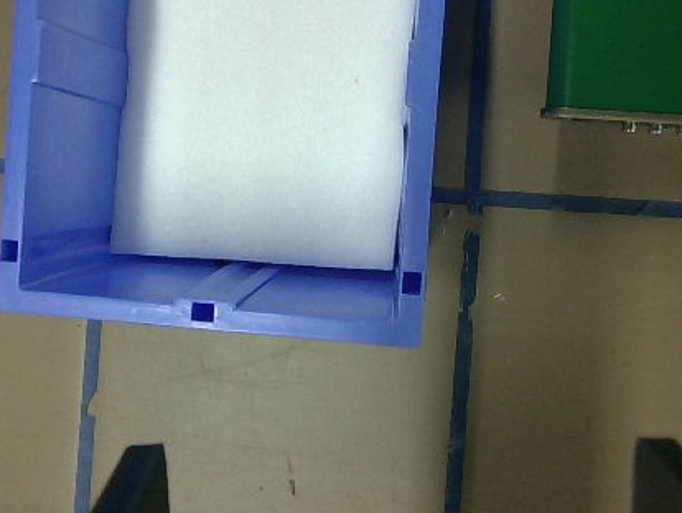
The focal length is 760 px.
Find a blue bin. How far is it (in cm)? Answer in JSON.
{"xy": [58, 268], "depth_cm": 39.9}
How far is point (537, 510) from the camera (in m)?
0.478
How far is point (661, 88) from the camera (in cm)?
40.0
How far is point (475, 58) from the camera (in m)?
0.478
